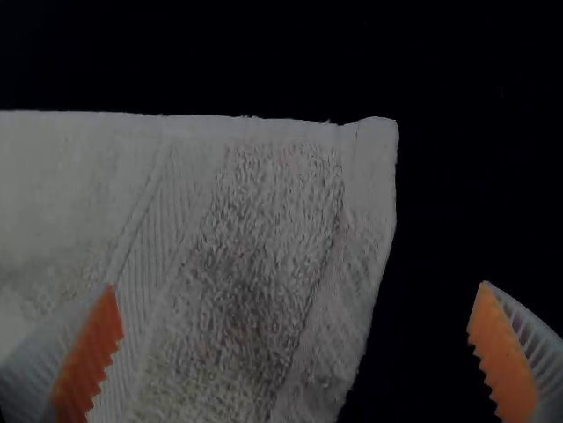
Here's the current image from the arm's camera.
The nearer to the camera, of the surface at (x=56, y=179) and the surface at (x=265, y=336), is the surface at (x=265, y=336).
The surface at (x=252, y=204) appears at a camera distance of 153 mm.
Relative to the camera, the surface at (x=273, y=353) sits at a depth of 135 mm.
